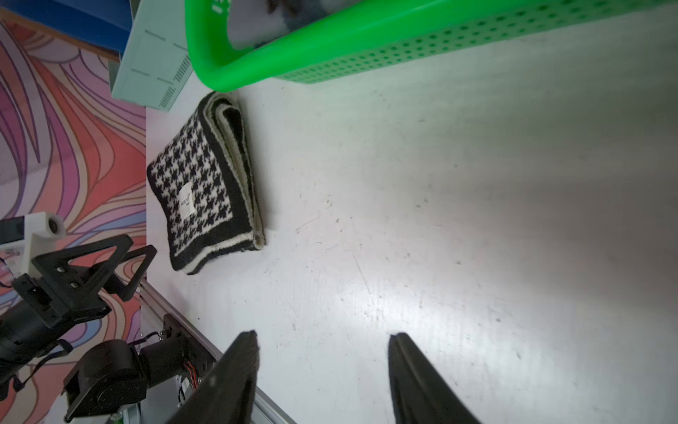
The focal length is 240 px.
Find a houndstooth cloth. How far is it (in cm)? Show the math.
Location: (198, 174)
Endpoints: (189, 118), (214, 257)
Size in pixels = √((214 - 189)² + (257 - 118)²) = 141 px
Physical size ≈ 16.9 cm
Depth = focal length · physical size / size in pixels = 240 · 16.9 / 141 = 28.8 cm
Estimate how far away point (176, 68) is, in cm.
39.4
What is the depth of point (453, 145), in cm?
16.4
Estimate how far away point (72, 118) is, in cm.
53.3
